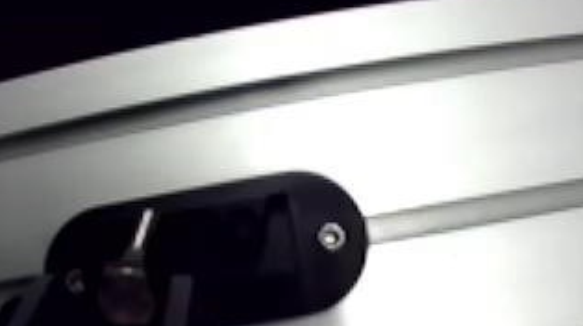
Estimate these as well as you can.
<question>Compute the depth of point [550, 80] in camera coordinates. Give it in m. Tell me briefly.</question>
<answer>The depth is 0.232 m.</answer>
<question>So how far away from us is point [91, 208] in this picture in m? Tell me briefly.</question>
<answer>Somewhere near 0.229 m.</answer>
<question>What's the z-distance of point [569, 45] from the camera in m? Tell me briefly.</question>
<answer>Roughly 0.241 m from the viewpoint.</answer>
<question>Estimate depth: point [289, 115]. Give it in m. Tell me briefly.</question>
<answer>Point [289, 115] sits about 0.232 m away.</answer>
<question>What's the camera's distance to point [297, 315] in m? Tell me briefly.</question>
<answer>Roughly 0.212 m from the viewpoint.</answer>
<question>For this image, is point [23, 199] less than 0.5 m away from the camera? (Y/N)</question>
<answer>Y</answer>
